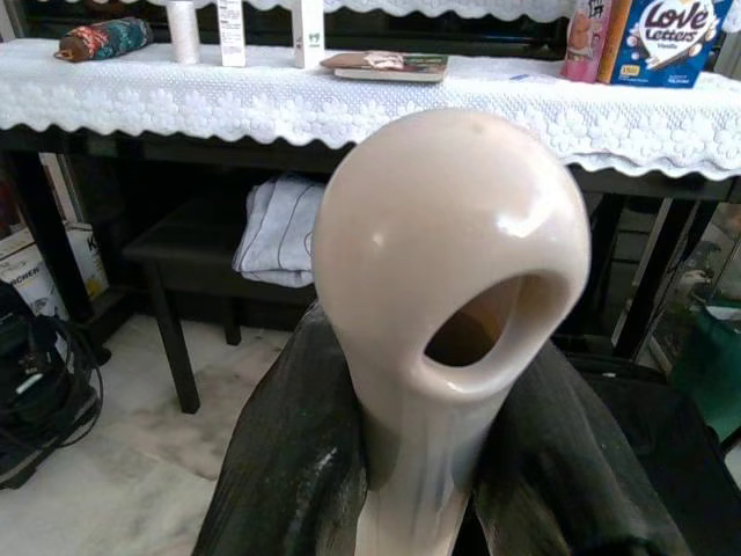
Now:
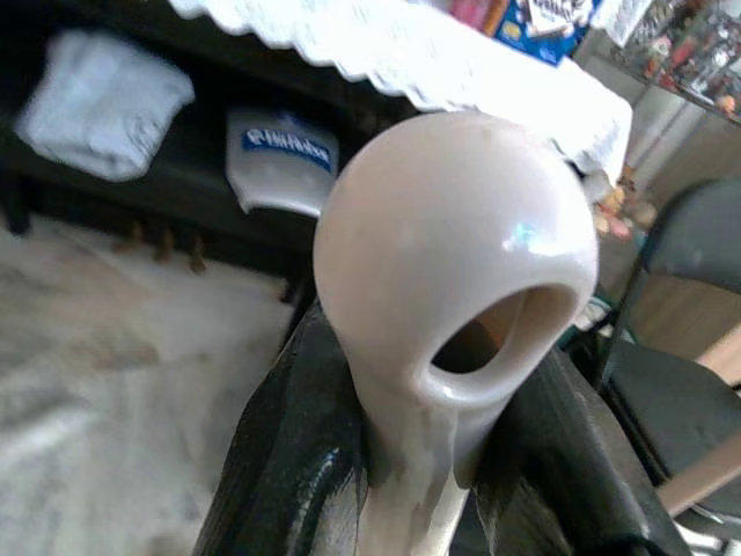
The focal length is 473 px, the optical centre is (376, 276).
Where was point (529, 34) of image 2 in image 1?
[650, 68]
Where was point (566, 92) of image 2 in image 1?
[709, 109]
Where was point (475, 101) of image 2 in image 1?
[604, 146]
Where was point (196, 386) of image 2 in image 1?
hidden
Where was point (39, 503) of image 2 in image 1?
out of view
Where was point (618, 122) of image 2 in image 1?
out of view
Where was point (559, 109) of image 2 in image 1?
[705, 128]
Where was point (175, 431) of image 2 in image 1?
hidden
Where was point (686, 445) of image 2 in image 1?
out of view
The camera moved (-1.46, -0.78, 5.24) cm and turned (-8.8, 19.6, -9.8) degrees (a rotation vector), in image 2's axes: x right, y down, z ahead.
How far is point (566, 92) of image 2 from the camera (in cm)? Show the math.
Match in image 1: (709, 109)
Lens distortion: small
With the camera's turn undone = (709, 109) rotated by (8.8, -19.6, 9.8) degrees = (544, 99)
Parallax in x = 544 − 566 = -22 px
Pixels from centre = 544 − 376 = 168 px
Depth = (focal length × move right − pixels from centre × move ahead) / parallax = (473 × (-1.46) − 168 × 5.24) / (-22) = (-690.58 − 880.32) / (-22) = -1570.9 / (-22) = 71.4 cm
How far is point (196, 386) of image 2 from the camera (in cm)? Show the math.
Match in image 1: hidden, so can't triangulate
Estimated depth ≈ 93.0 cm
